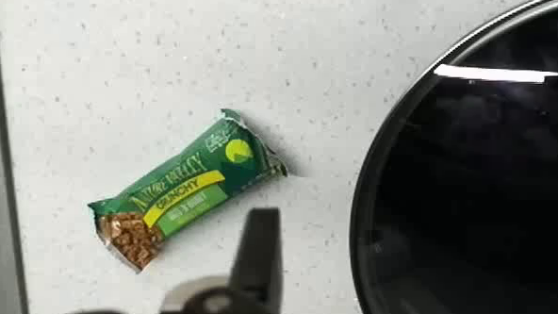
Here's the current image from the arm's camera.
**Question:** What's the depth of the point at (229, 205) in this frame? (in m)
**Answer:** Around 0.445 m.

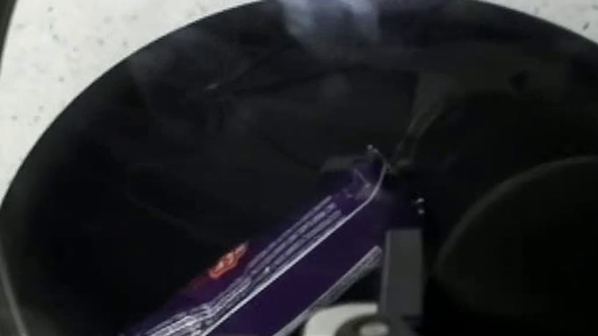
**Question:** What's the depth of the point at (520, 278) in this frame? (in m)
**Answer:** Around 0.144 m.

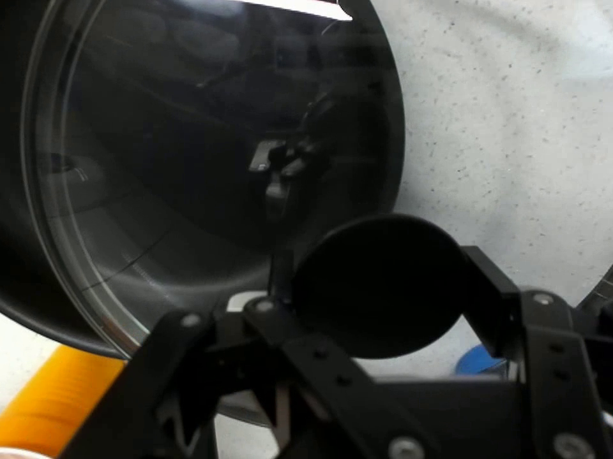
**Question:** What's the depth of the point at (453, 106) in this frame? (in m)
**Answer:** Around 0.299 m.

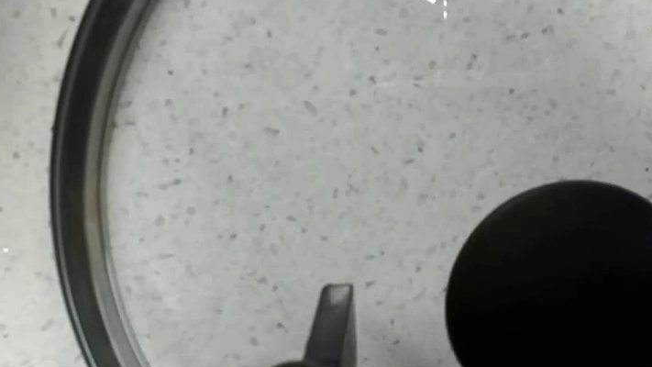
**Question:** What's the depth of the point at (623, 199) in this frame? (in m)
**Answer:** Around 0.140 m.

